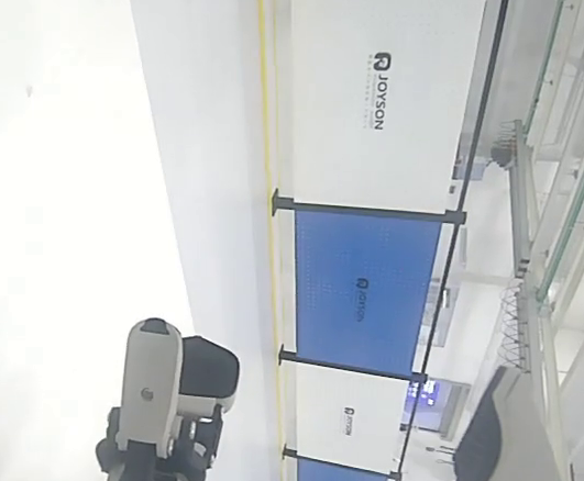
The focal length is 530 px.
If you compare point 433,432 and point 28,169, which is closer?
point 28,169

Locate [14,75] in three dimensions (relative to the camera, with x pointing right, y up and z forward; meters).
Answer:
(-0.206, 0.125, 0.394)

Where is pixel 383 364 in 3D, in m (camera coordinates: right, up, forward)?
(0.723, -0.966, 4.177)

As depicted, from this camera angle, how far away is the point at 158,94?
80.31 inches

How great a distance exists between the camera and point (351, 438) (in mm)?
4744

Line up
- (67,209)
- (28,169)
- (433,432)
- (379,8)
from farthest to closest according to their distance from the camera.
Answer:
(433,432), (379,8), (67,209), (28,169)

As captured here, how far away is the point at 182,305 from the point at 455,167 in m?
2.812

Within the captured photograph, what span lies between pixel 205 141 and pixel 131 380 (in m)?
2.397

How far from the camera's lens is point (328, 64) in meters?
3.193

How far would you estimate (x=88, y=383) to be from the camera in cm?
51.7

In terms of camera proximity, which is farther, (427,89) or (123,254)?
(427,89)

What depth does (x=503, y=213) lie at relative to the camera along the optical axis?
8927mm

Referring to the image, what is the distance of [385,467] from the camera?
482.5 cm

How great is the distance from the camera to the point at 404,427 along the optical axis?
450.4 centimetres

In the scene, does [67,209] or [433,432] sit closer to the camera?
[67,209]

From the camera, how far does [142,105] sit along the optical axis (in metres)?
0.583

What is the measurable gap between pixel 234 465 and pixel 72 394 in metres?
3.428

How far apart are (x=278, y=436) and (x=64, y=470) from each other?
4.677m

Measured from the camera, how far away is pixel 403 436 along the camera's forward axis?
4546 millimetres

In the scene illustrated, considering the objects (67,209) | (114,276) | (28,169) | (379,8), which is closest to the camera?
(28,169)

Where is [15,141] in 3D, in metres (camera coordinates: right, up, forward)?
(-0.210, 0.078, 0.397)

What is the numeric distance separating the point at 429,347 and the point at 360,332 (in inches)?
20.09

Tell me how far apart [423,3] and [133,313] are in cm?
272.4
